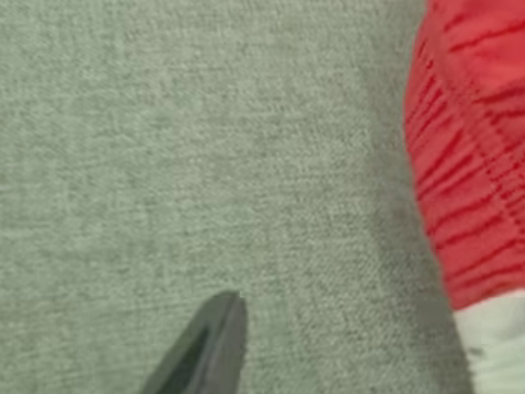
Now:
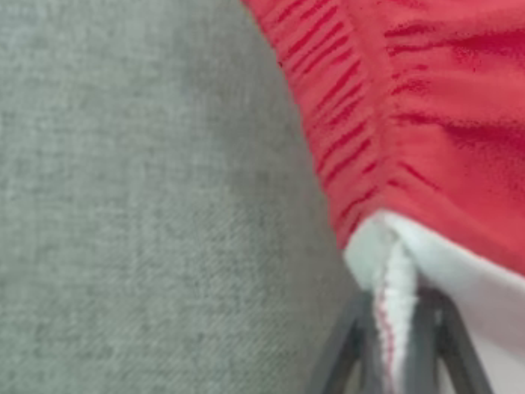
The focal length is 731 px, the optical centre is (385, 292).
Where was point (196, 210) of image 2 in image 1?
[344, 262]
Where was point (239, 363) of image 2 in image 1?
out of view
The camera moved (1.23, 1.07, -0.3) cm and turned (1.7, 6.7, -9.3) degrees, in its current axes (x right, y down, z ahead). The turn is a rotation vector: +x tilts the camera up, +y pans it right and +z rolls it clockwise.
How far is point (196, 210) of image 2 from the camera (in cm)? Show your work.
In image 1: (344, 262)
Lens distortion: small
With the camera's turn undone = (344, 262) rotated by (-1.7, -6.7, 9.3) degrees = (261, 270)
Disparity in x = 261 - 196 = 65 px
Pixels from centre = 261 - 385 = -124 px
Depth = (focal length * move right - pixels from centre * move ahead) / disparity = (731 * 1.23 - (-124) * (-0.3)) / 65 = (899.13 - 37.2) / 65 = 861.93 / 65 = 13.3 cm
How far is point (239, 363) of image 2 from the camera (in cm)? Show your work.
In image 1: out of view, so can't triangulate
Depth by eye ≈ 12.3 cm
